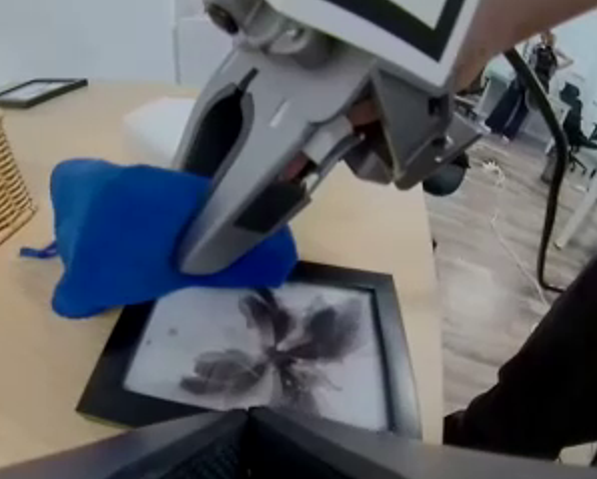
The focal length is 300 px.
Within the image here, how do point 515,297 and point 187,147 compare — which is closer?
point 187,147

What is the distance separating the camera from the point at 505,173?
2822 mm

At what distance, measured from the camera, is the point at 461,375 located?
1043 mm

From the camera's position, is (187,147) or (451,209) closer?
(187,147)

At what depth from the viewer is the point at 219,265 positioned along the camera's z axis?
145 millimetres

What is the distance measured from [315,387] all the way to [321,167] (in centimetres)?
9.9

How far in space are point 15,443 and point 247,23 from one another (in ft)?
0.69

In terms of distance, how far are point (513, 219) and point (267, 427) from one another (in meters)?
2.60

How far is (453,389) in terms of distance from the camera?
0.99 meters

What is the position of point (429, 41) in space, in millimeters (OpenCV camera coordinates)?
(42, -61, 85)

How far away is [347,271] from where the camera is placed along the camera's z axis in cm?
19.6

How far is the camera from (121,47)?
3.041ft

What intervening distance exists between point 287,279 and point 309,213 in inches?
3.42

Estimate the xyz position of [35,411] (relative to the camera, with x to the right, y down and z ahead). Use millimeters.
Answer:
(-123, 82, 95)

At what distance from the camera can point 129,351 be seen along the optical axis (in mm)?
124

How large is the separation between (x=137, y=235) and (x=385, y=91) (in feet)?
0.38

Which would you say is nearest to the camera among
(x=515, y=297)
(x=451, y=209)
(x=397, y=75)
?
(x=397, y=75)

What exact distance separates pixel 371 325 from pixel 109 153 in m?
0.31

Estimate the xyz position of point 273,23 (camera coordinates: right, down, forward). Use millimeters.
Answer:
(-6, -77, 96)

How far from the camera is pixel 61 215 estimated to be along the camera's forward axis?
0.13 metres

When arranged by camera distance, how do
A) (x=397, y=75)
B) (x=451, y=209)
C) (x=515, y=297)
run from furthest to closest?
(x=451, y=209)
(x=515, y=297)
(x=397, y=75)

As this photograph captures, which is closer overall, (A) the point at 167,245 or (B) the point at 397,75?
(B) the point at 397,75

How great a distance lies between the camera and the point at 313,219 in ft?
0.82
